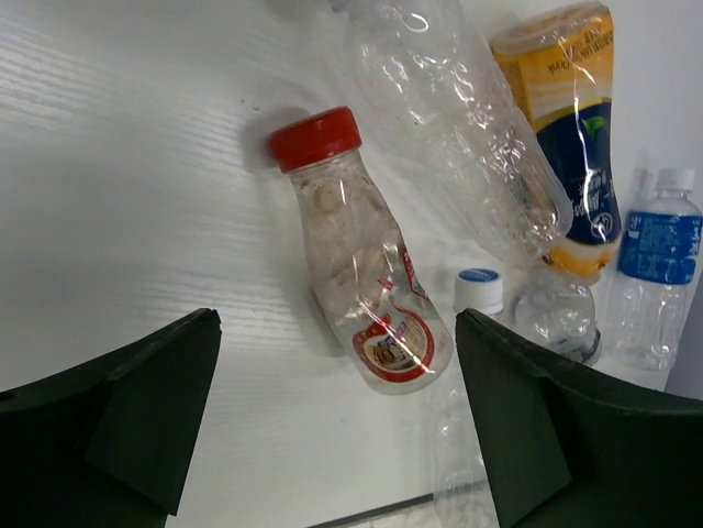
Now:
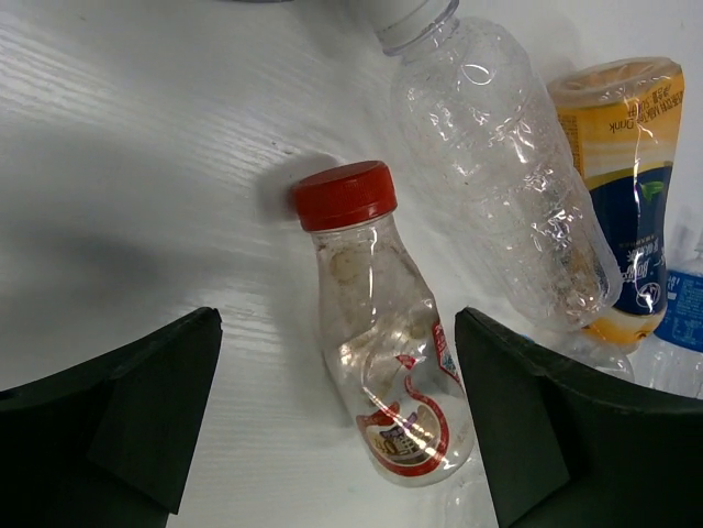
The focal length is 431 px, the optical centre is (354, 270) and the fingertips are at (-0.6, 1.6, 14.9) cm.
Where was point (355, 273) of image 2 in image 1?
[337, 202]
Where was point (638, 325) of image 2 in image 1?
[595, 254]
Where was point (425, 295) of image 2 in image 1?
[392, 225]
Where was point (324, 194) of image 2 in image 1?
[297, 134]
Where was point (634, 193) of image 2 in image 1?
[577, 129]
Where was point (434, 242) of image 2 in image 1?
[400, 188]
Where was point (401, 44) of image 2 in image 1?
[346, 1]
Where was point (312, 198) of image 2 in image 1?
[286, 140]
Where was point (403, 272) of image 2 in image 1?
[373, 201]
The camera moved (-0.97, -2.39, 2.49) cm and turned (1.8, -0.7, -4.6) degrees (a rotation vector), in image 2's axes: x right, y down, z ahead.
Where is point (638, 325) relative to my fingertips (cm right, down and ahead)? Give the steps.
Match in image 1: (595, 254)
Lens distortion: small
With the camera's turn undone = (595, 254) rotated by (-1.8, 0.7, 4.6) degrees = (602, 287)
Disparity in y = 287 - 325 = -38 px
Pixels from centre = 287 - 270 = 17 px
Depth = (focal length × move down - pixels from centre × move ahead) / disparity = (431 × (-2.39) - 17 × 2.49) / (-38) = (-1030.09 - 42.33) / (-38) = -1072.42 / (-38) = 28.2 cm
Right of the camera ≈ 18.8 cm
Down from the camera ≈ 3.6 cm
From the fingertips = (right, down, depth) - fingertips = (18.8, 3.6, 28.2) - (-0.6, 1.6, 14.9) = (19.4, 2.0, 13.3) cm
Would closing now pinch that exact spot? no
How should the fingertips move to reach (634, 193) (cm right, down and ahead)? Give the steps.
Match in image 1: (577, 129)
Lens distortion: small
With the camera's turn undone = (577, 129) rotated by (-1.8, 0.7, 4.6) degrees = (592, 161)
Disparity in x = 592 - 634 = -42 px
Pixels from centre = 592 - 354 = 238 px
Depth = (focal length × move right - pixels from centre × move ahead) / disparity = (431 × (-0.97) - 238 × 2.49) / (-42) = (-418.07 - 592.62) / (-42) = -1010.69 / (-42) = 24.1 cm
Right of the camera ≈ 15.9 cm
Down from the camera ≈ -4.3 cm
From the fingertips = (right, down, depth) - fingertips = (15.9, -4.3, 24.1) - (-0.6, 1.6, 14.9) = (16.5, -5.9, 9.2) cm
Would closing now pinch that exact spot? no
